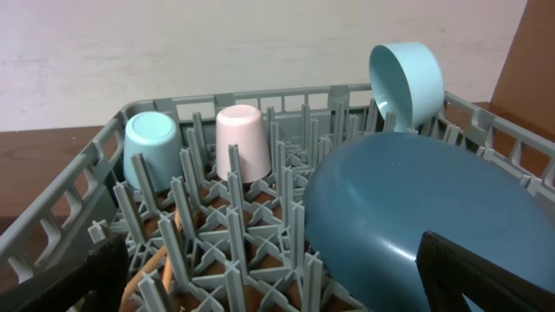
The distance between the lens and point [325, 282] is 25 centimeters.
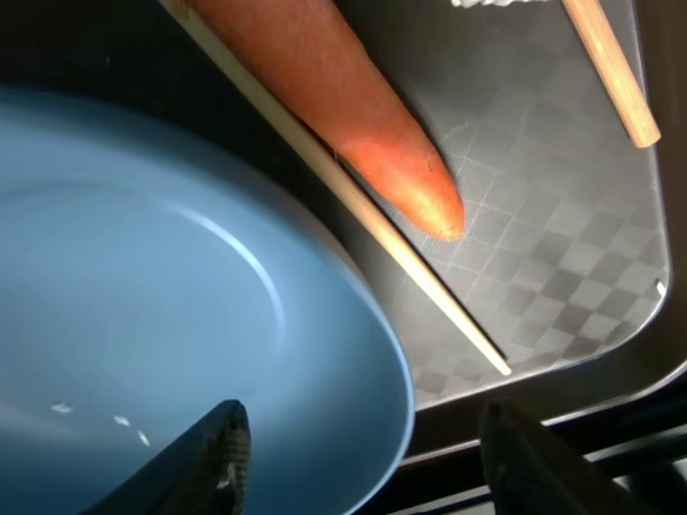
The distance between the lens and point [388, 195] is 15 centimeters.
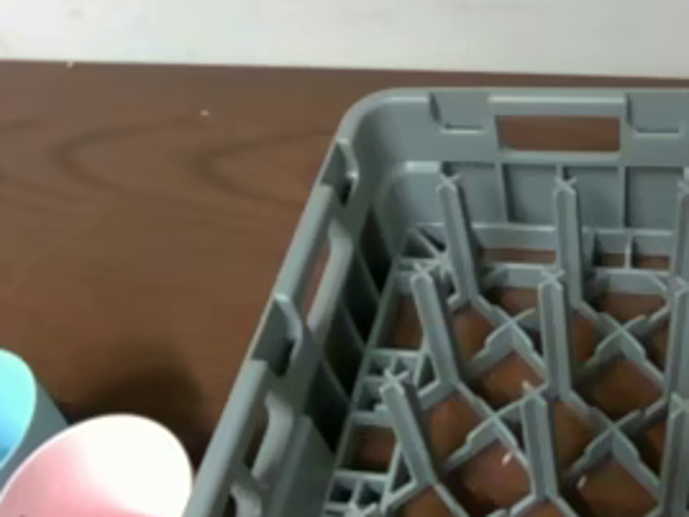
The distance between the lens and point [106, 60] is 69 centimeters.
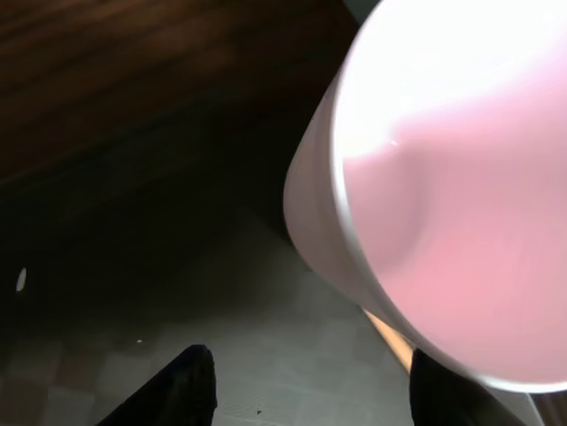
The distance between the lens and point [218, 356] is 14 centimeters.
